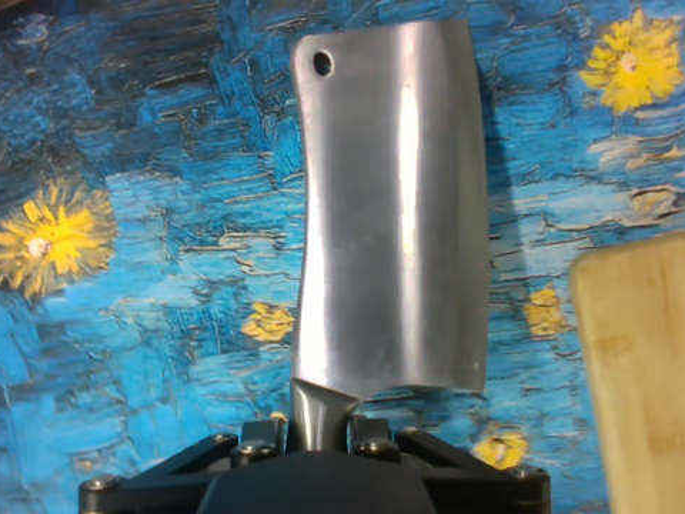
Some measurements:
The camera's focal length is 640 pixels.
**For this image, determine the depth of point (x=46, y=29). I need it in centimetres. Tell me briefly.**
30.3 cm, roughly.

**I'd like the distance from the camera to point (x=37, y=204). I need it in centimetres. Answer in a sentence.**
That's 30.9 cm.

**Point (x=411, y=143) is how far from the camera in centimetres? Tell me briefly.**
Close to 21.6 cm.

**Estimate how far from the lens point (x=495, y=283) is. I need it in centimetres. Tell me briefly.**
Somewhere near 31.4 cm.

